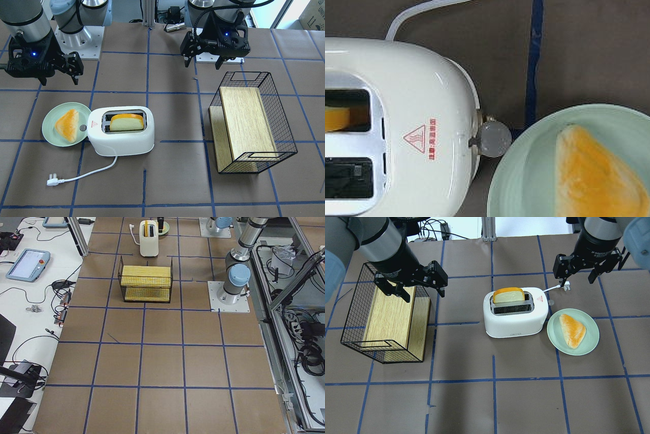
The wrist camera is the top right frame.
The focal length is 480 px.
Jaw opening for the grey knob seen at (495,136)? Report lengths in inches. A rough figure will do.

About 1 inch.

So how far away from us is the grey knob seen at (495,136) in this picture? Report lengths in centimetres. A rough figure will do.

About 31 centimetres.

